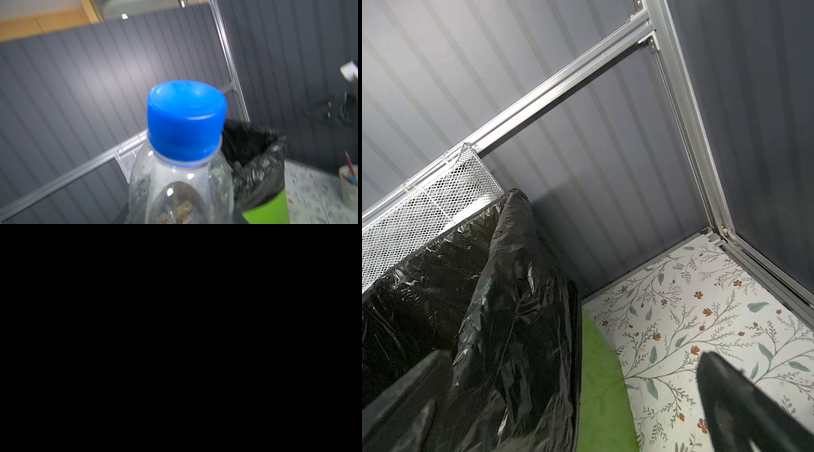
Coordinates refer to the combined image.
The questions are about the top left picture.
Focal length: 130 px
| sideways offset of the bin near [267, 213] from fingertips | right: 24.3 centimeters |
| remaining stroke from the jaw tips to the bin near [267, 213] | 12.6 centimeters |
